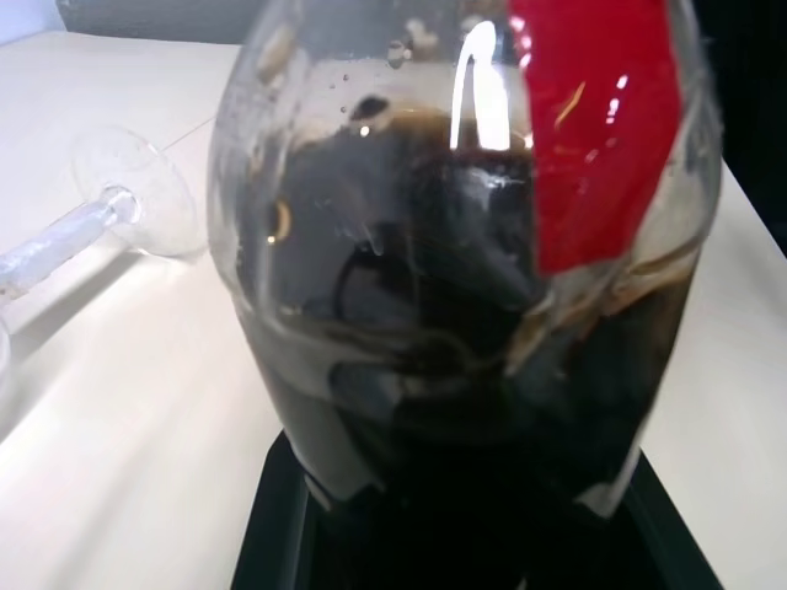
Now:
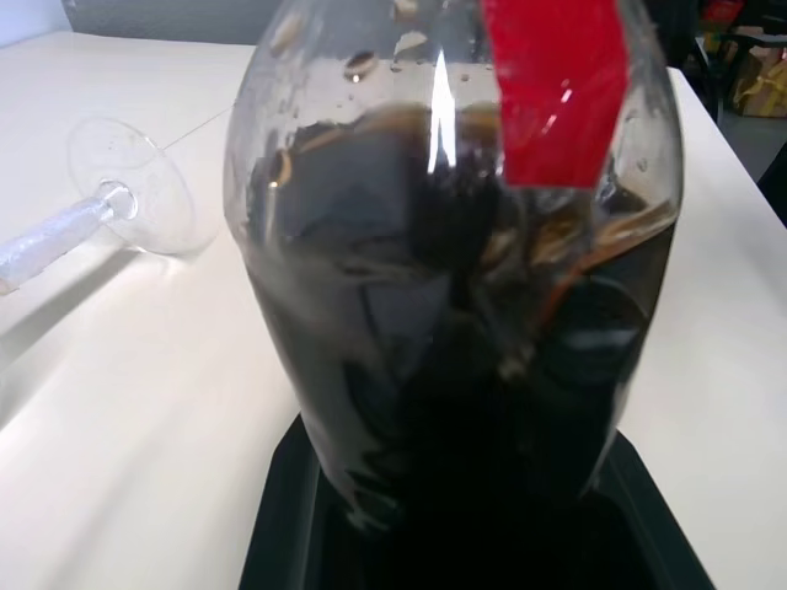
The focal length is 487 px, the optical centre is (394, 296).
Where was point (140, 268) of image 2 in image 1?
[143, 270]
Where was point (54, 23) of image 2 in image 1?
[48, 23]
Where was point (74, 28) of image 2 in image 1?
[68, 28]
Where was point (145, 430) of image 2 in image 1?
[152, 429]
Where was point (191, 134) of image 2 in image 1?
[188, 136]
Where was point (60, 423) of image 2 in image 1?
[70, 422]
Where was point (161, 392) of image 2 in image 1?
[167, 392]
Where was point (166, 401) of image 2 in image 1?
[172, 400]
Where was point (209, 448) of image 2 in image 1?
[214, 444]
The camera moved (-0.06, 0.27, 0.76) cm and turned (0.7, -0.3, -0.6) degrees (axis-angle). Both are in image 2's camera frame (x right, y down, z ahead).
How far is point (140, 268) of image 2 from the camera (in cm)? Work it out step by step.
In image 1: (143, 270)
Lens distortion: small
Without the rotation = (143, 270) rotated by (-0.7, 0.3, 0.6) degrees = (147, 273)
Parallax in x = 147 - 140 = 7 px, too small to triangulate
Estimated depth ~ 26.1 cm
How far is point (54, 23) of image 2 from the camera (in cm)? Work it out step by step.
In image 1: (48, 23)
Lens distortion: small
Without the rotation = (48, 23) rotated by (-0.7, 0.3, 0.6) degrees = (57, 28)
Parallax in y = 28 - 23 = 5 px, too small to triangulate
Estimated depth ~ 74.5 cm
